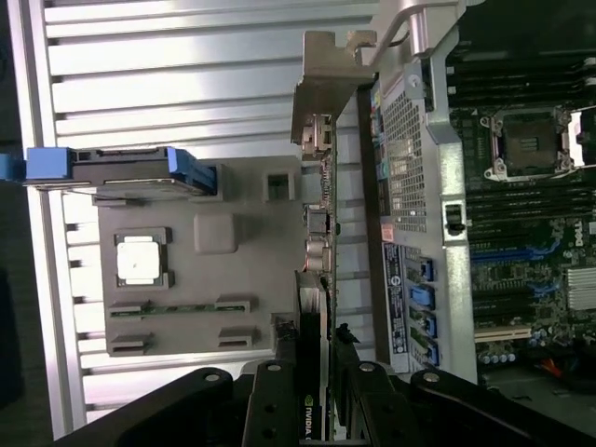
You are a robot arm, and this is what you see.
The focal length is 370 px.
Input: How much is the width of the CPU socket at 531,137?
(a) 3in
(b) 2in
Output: (a)
